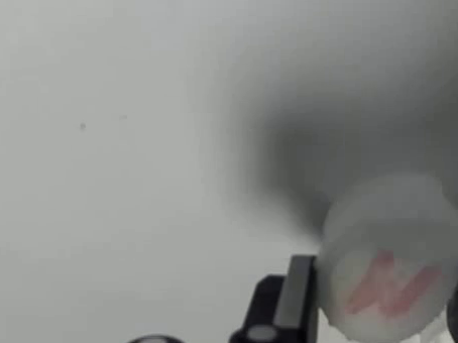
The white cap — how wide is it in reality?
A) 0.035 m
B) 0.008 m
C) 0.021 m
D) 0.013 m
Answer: A
